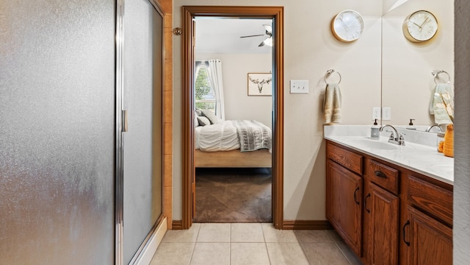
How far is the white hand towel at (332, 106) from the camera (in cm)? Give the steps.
Edges: (332, 83), (332, 124)
True size ≈ 35.1 cm
Size in the image = 124 − 83 = 41 px
Focal length ≈ 270 px
Depth = focal length × true size ÷ size in the image = 270 × 35.1 ÷ 41 = 231.1 cm
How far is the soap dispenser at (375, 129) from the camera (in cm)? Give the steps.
Edges: (375, 118), (375, 139)
True size ≈ 18.0 cm
Size in the image = 139 − 118 = 21 px
Depth = focal length × true size ÷ size in the image = 270 × 18.0 ÷ 21 = 231.4 cm
